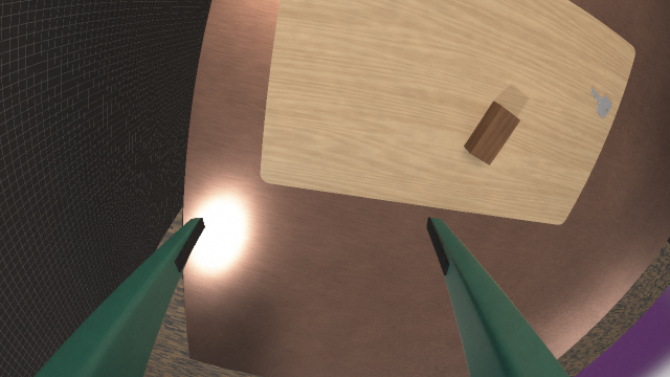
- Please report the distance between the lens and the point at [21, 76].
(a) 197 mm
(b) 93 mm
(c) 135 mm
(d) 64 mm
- (a)
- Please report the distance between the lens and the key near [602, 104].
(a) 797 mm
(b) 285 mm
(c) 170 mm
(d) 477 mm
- (b)
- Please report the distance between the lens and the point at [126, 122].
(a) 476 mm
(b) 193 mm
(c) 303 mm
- (a)
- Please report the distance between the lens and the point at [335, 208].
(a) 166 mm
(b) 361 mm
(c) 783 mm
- (b)
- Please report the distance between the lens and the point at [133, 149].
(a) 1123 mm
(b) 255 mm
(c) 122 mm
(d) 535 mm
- (d)
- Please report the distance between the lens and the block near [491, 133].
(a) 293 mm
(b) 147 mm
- (a)
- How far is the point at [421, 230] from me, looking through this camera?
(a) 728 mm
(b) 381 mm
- (b)
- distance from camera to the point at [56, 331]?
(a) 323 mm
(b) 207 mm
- (a)
